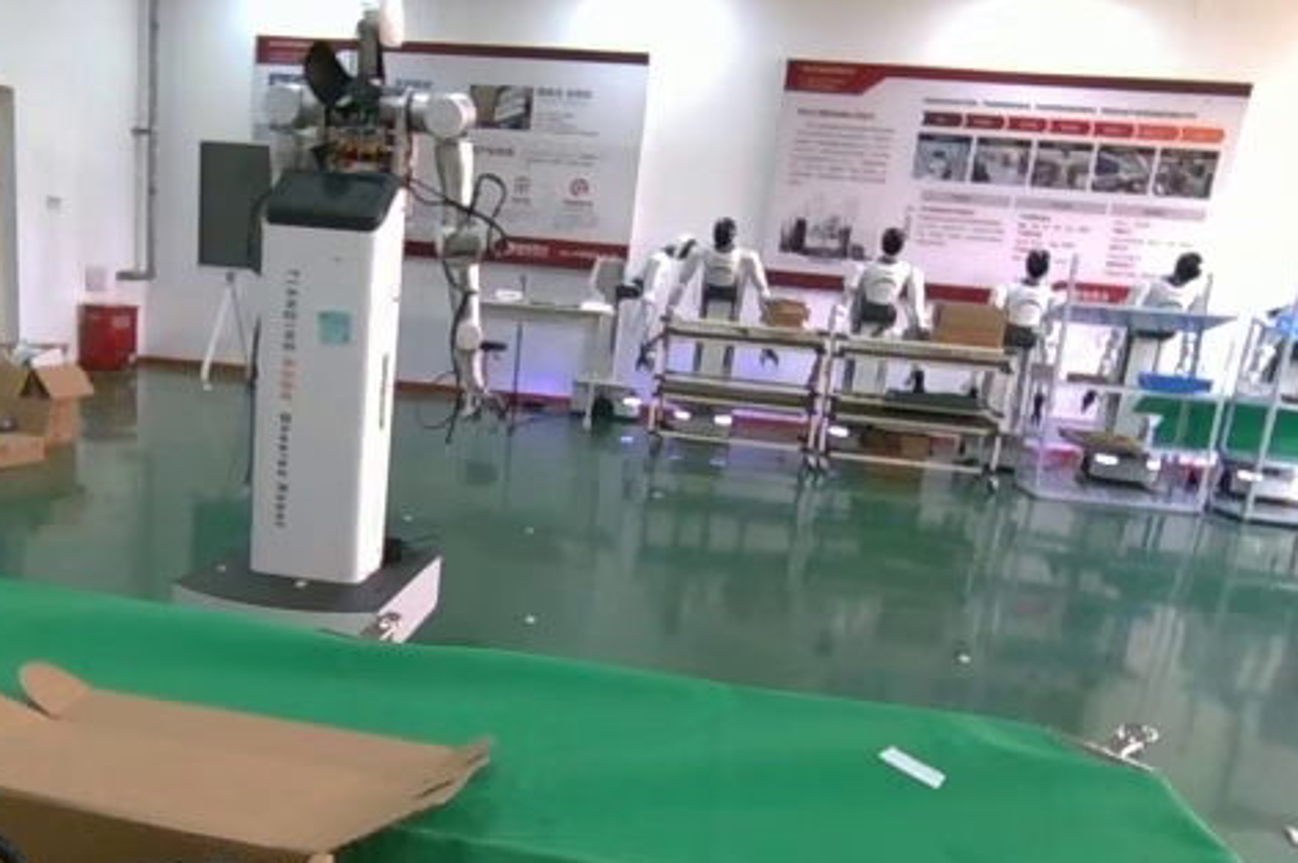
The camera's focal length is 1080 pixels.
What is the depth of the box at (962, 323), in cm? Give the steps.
Real size ~ 35.7 cm
Endpoints: (935, 320), (1006, 330)
Size in the image = sqrt((1006 - 935)**2 + (330 - 320)**2) = 72 px
Distance = focal length * real size / size in the image = 1080 * 35.7 / 72 = 535.5 cm
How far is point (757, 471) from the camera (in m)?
5.611
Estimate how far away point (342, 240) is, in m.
2.439
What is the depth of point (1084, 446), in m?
5.628
